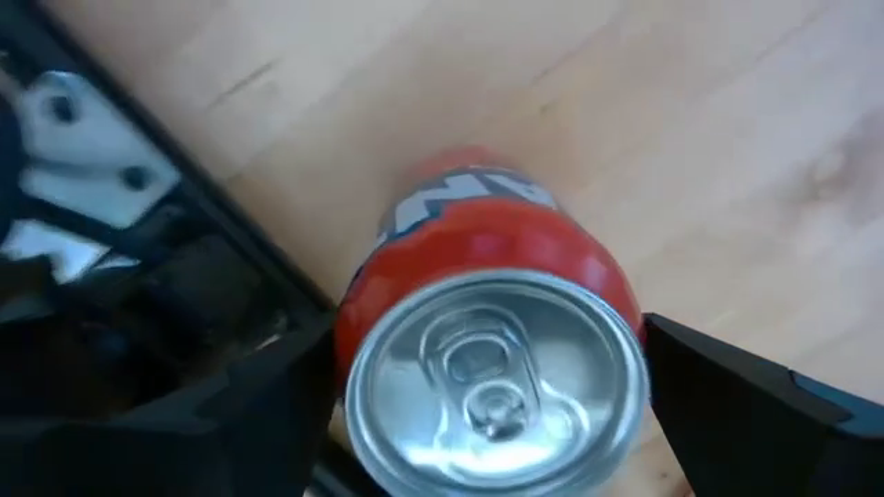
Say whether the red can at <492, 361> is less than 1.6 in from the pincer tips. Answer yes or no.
Yes
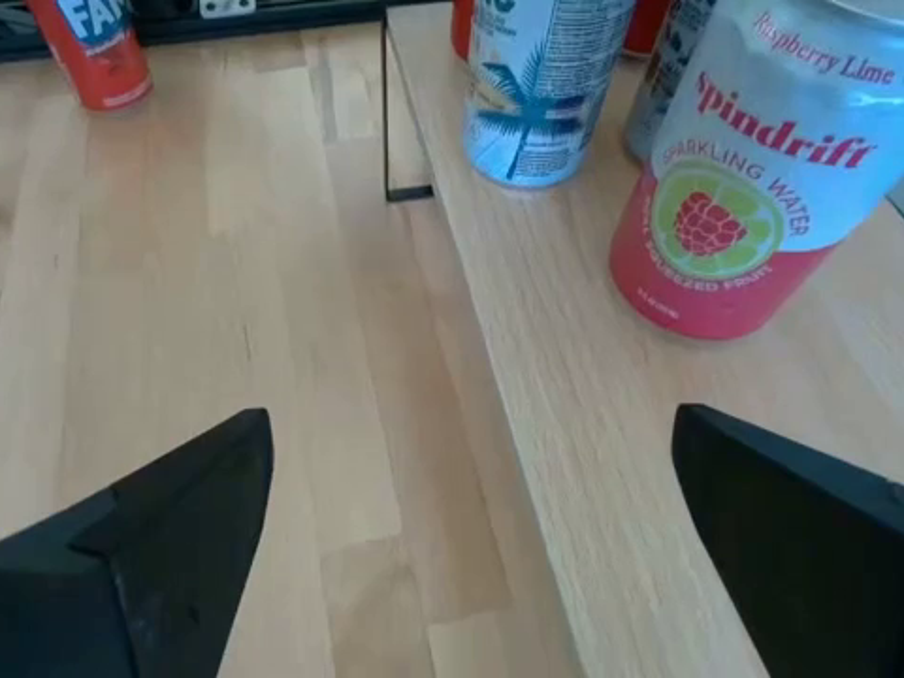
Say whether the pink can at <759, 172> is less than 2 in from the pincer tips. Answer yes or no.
No
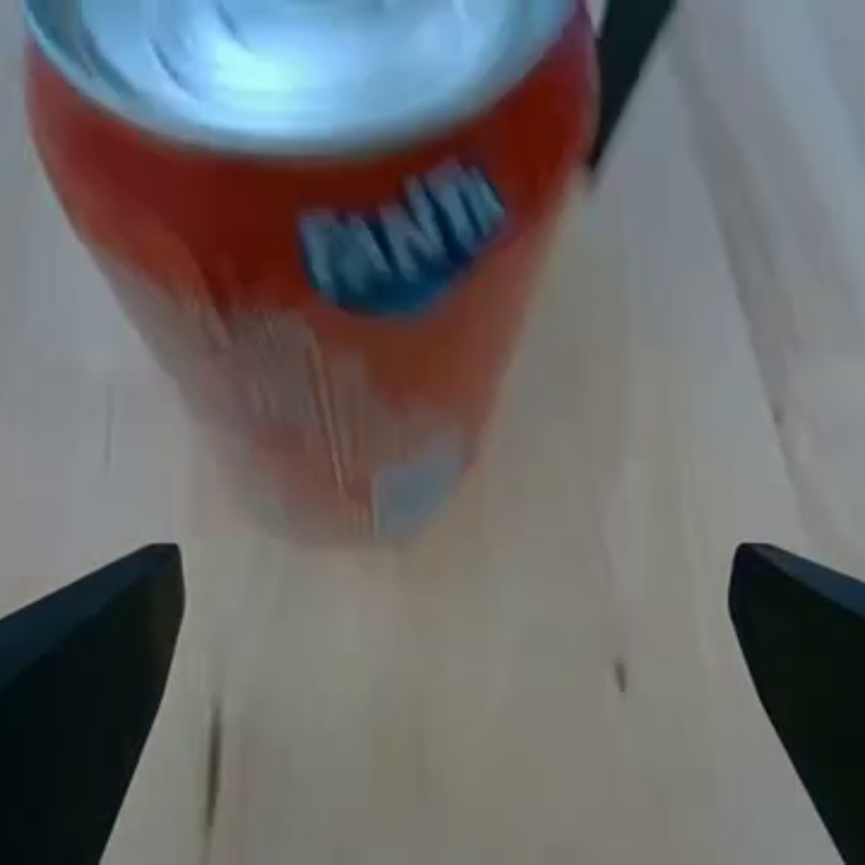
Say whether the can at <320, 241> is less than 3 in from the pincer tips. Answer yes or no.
Yes
